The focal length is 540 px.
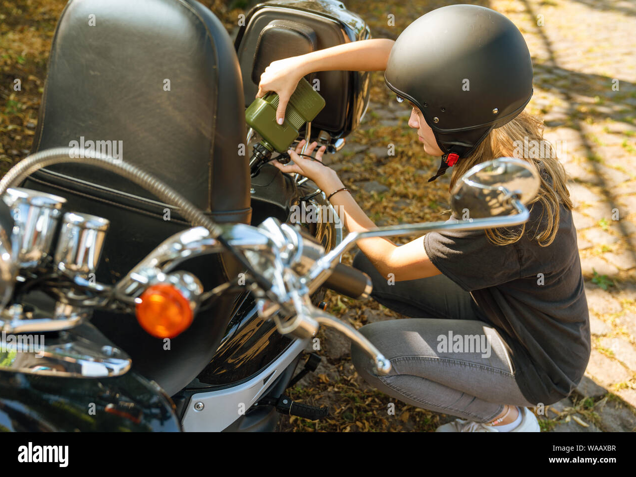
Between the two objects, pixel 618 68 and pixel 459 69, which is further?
pixel 618 68

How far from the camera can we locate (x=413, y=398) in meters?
1.96

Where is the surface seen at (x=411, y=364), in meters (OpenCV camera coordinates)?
(0.33, 0.44, 1.89)

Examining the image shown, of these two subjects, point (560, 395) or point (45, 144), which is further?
point (560, 395)

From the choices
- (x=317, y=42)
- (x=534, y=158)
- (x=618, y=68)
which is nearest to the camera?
(x=534, y=158)

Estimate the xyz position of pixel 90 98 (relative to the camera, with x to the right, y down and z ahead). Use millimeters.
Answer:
(-624, -384, 1467)

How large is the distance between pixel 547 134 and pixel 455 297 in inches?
117

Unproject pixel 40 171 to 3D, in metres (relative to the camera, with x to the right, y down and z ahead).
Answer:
(-0.78, -0.19, 1.51)

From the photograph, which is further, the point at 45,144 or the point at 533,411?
the point at 533,411

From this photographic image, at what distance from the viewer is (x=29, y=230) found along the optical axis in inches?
36.1

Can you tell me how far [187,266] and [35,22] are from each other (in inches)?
170

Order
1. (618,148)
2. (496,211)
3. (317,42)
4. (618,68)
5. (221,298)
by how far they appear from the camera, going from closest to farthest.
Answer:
1. (496,211)
2. (221,298)
3. (317,42)
4. (618,148)
5. (618,68)

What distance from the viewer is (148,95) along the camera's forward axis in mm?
1390

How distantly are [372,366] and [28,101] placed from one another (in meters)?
3.33

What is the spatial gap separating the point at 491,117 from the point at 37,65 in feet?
12.4

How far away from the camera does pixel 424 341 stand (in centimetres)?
191

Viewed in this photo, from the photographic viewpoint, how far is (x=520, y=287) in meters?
1.78

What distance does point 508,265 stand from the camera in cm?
164

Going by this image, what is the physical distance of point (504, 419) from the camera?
2023mm

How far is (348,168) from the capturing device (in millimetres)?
4012

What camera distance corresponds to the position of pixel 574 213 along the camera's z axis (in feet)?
12.1

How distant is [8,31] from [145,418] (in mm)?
4496

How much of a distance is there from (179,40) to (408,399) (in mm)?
1437
